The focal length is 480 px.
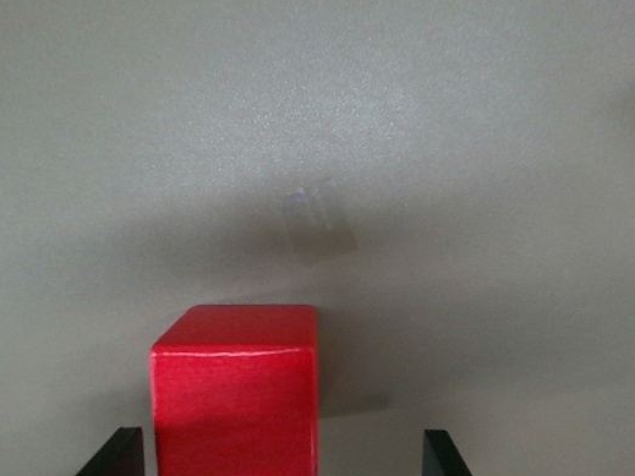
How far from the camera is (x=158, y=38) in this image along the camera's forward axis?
0.575 feet

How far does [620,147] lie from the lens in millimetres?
182

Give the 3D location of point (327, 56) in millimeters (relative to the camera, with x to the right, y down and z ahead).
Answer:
(4, -66, 177)

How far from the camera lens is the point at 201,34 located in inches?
6.90

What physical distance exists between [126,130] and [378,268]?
109 mm

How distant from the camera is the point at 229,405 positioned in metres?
0.136

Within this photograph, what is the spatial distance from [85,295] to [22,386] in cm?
4.8

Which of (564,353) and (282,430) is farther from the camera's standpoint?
(564,353)

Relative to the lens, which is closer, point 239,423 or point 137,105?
point 239,423

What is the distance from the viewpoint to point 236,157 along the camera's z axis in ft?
0.592

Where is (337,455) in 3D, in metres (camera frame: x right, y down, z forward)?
(0.008, 0.091, 0.194)

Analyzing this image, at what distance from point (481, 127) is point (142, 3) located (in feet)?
0.434

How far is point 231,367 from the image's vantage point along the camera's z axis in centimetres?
13.5

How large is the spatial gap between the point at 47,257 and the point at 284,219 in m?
0.094

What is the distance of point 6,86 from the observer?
17.6 centimetres

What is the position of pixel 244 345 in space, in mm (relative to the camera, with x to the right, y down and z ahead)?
(-21, 31, 136)

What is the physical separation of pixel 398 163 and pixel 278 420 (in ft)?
0.335

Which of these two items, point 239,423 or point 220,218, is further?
point 220,218

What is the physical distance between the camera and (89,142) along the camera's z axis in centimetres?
17.9

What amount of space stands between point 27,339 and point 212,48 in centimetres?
13.5

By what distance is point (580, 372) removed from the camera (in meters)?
0.192
